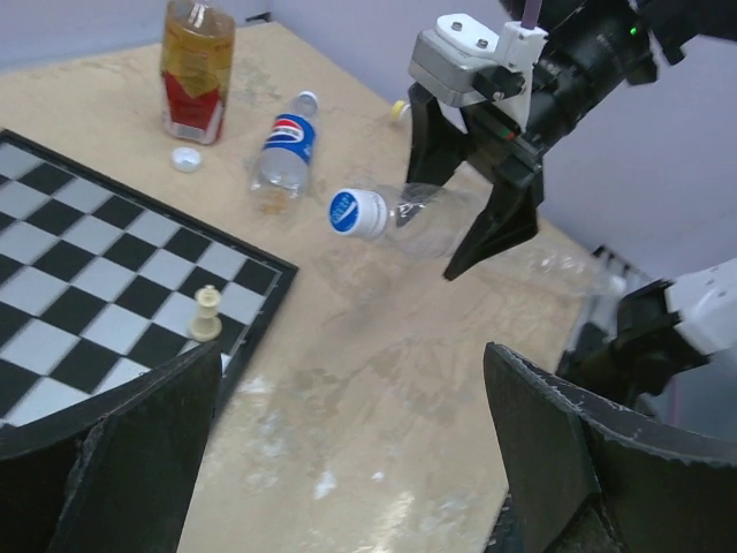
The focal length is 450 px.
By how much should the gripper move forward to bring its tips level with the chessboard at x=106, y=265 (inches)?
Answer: roughly 7.3 in
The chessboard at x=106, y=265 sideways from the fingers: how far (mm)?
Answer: left 223 mm
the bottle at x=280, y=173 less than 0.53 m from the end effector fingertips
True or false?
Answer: true
